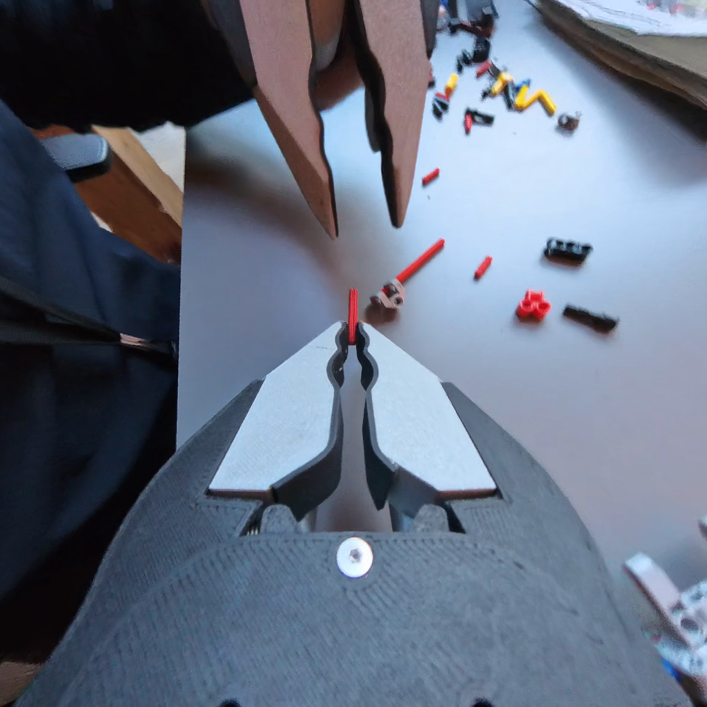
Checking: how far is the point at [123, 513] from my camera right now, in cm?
18.9
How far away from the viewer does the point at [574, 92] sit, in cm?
22.9
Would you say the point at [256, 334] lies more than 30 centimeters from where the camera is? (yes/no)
no
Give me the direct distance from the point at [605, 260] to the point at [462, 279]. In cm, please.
8.0
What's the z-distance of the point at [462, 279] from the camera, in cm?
18.3
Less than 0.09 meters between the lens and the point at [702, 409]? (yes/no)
no
